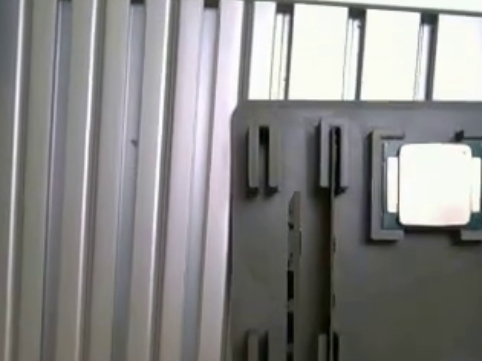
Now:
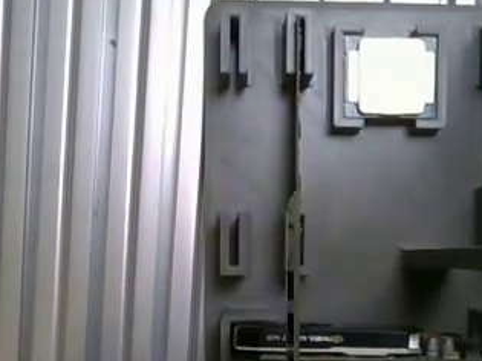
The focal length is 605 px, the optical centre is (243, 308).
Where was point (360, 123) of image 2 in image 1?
[399, 234]
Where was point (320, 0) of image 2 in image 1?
[356, 99]
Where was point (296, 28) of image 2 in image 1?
[330, 137]
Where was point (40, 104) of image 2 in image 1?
[58, 212]
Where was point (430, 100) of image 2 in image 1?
[476, 209]
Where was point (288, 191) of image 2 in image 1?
[321, 308]
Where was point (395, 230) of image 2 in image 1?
[437, 346]
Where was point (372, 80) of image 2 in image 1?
[413, 189]
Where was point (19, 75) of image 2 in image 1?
[35, 182]
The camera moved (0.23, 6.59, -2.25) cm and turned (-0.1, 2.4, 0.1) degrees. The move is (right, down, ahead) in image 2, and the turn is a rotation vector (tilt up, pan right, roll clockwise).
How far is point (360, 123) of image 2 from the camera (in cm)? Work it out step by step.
Same point in image 1: (399, 234)
Lens distortion: small
Corrected for the turn = (399, 234) rotated by (0.1, -2.4, -0.1) degrees = (372, 233)
Disparity in y = 233 - 123 = 110 px
Pixels from centre = 233 - 308 = -75 px
Depth = (focal length × move down - pixels from centre × move ahead) / disparity = (605 × 6.59 - (-75) × (-2.25)) / 110 = (3986.95 - 168.75) / 110 = 3818.2 / 110 = 34.7 cm
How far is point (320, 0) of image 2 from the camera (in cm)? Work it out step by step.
Same point in image 1: (356, 99)
Lens distortion: small
Corrected for the turn = (356, 99) rotated by (0.1, -2.4, -0.1) degrees = (330, 99)
Disparity in y = 99 - 0 = 99 px
Pixels from centre = 99 - 308 = -209 px
Depth = (focal length × move down - pixels from centre × move ahead) / disparity = (605 × 6.59 - (-209) × (-2.25)) / 99 = (3986.95 - 470.25) / 99 = 3516.7 / 99 = 35.5 cm
